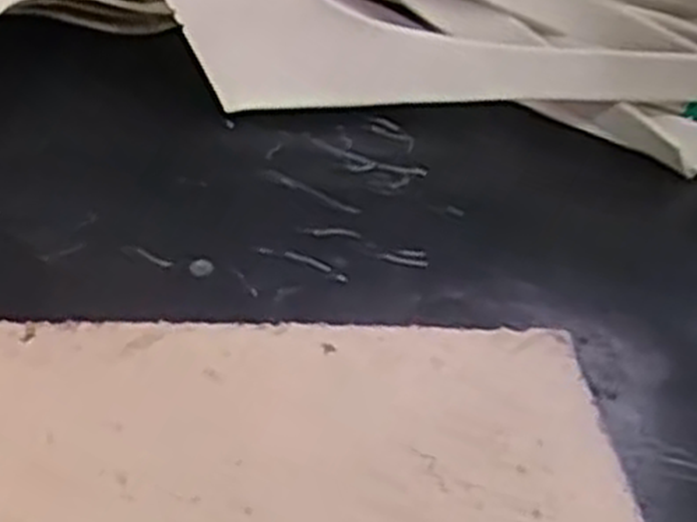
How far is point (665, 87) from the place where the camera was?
1.386 ft

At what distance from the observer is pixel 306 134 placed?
411 mm

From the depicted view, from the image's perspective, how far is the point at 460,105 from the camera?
0.434 m

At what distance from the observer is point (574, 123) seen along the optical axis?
0.446 metres

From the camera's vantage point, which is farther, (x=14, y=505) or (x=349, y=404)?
(x=349, y=404)

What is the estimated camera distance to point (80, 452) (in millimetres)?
239

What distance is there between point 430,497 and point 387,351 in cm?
5.2

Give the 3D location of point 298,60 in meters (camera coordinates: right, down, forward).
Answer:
(-0.021, -0.080, 0.411)

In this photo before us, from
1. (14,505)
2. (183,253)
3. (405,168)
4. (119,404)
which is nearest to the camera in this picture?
(14,505)

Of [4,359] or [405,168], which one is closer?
[4,359]

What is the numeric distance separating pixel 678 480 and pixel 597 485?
0.167 feet

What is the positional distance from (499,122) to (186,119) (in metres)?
0.132

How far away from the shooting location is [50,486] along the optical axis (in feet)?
0.759

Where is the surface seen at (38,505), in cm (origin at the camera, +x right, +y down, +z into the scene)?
(-7.2, 5.7, 22.7)

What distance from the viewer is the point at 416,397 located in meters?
0.273

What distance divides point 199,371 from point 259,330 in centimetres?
2.3

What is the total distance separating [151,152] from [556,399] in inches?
7.90

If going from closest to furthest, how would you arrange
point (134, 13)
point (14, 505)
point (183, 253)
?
point (14, 505) < point (183, 253) < point (134, 13)

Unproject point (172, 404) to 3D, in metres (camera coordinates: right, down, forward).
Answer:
(-0.046, 0.037, 0.257)

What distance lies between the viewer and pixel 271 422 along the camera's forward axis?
25.9 cm

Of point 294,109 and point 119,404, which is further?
point 294,109

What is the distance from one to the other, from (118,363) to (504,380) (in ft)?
0.348

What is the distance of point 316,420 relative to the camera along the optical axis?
0.263 meters
